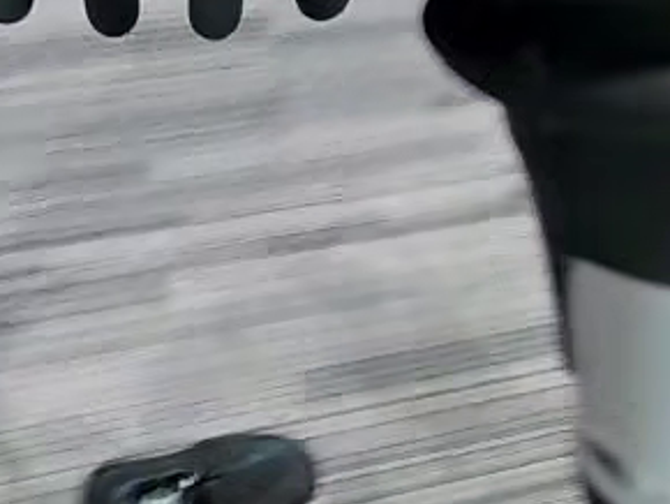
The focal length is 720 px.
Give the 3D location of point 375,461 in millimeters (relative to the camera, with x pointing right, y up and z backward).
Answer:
(30, -172, -634)

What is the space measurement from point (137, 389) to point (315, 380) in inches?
5.77

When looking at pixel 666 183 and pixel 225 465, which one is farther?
pixel 225 465

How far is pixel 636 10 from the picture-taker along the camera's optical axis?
56mm

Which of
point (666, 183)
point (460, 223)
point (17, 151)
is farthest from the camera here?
point (460, 223)

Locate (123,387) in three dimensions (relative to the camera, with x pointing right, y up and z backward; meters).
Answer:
(-0.168, -0.108, -0.567)

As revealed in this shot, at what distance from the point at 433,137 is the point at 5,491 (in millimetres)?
454

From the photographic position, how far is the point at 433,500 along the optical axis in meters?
0.651

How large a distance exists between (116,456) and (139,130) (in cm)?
26.0

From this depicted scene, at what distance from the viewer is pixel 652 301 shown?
72 mm

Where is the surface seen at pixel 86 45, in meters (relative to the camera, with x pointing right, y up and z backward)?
(-0.202, 0.168, -0.555)

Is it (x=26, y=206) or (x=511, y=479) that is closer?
(x=26, y=206)

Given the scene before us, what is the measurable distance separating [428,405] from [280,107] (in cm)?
28.1

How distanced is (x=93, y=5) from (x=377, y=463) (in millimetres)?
512

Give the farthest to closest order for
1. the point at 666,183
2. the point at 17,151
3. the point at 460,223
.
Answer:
the point at 460,223 > the point at 17,151 > the point at 666,183

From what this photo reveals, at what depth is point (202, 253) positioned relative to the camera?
0.587 meters

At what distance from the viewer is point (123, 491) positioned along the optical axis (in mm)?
533

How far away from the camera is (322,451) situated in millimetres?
619

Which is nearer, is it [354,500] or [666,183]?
[666,183]

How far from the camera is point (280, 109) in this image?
60.8 cm

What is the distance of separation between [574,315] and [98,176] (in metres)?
0.530

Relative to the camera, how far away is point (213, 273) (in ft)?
1.934

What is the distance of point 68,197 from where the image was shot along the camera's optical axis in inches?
21.73
